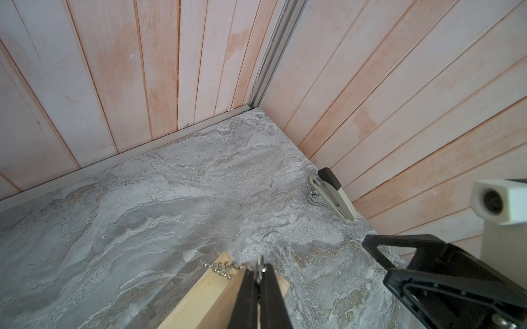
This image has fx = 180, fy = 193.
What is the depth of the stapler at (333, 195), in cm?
44.8
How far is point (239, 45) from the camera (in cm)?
40.5
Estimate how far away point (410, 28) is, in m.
0.355
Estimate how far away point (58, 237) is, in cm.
26.5
